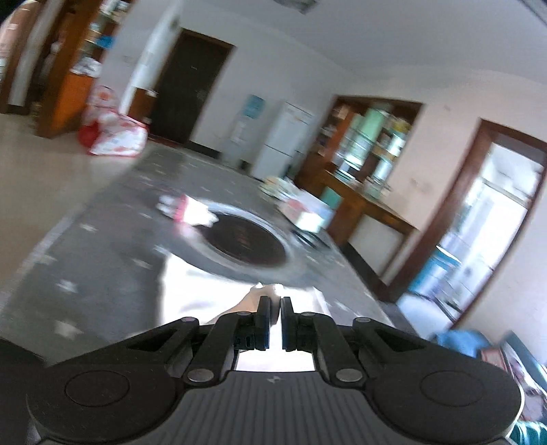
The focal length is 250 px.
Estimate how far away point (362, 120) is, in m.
3.801
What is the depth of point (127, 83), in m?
2.576
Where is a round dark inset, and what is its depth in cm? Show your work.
Position in the image: (238, 237)
Endpoints: (212, 224), (286, 261)
Size in the image = √((286 - 212)² + (261 - 224)²) = 83 px
True size ≈ 18.9 cm
Distance = focal length × true size / size in the image = 250 × 18.9 / 83 = 56.9 cm
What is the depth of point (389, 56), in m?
2.682
